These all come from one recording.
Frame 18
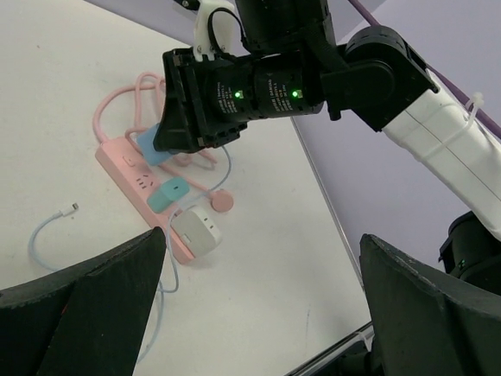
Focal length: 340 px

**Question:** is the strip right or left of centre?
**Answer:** left

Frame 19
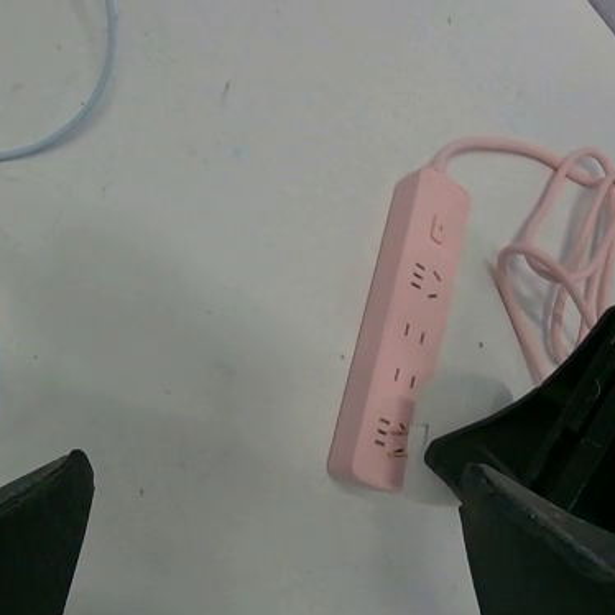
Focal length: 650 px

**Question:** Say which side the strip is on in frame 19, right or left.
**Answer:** right

